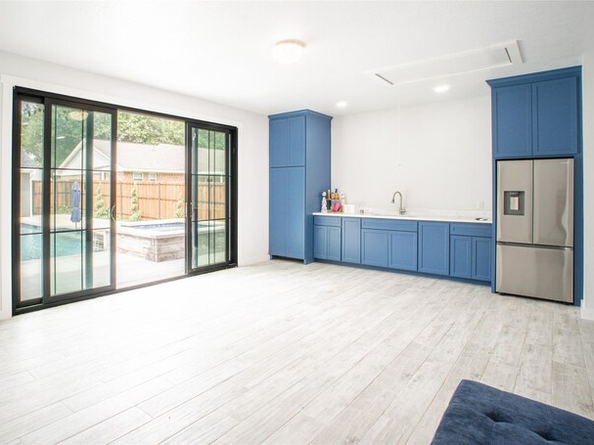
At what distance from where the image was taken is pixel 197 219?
5.59m

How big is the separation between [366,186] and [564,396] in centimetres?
458

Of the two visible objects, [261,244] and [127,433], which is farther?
[261,244]

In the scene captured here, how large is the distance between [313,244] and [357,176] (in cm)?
147

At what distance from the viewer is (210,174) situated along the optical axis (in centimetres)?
580

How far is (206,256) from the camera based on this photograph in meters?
5.80

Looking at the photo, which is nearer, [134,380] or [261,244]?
[134,380]

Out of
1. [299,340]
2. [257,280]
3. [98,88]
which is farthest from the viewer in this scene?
[257,280]

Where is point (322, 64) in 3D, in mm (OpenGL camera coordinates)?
(275, 1726, -4009)

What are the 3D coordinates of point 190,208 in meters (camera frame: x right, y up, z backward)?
(-1.60, 0.21, -5.49)

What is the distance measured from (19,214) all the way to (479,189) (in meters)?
5.81

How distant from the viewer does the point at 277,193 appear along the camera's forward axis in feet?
22.0

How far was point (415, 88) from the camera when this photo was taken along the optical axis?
4954mm

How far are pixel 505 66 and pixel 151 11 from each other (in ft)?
12.0

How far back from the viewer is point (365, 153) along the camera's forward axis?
6511 millimetres

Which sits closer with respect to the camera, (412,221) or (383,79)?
(383,79)

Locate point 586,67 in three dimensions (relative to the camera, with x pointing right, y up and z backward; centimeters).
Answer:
(294, 157, -377)

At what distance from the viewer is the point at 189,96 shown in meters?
5.34

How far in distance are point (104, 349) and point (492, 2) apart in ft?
13.2

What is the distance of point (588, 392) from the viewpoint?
236 cm

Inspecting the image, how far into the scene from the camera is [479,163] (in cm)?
543

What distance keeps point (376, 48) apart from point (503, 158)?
2217 millimetres

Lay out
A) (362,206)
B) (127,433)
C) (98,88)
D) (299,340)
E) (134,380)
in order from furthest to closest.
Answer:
(362,206)
(98,88)
(299,340)
(134,380)
(127,433)
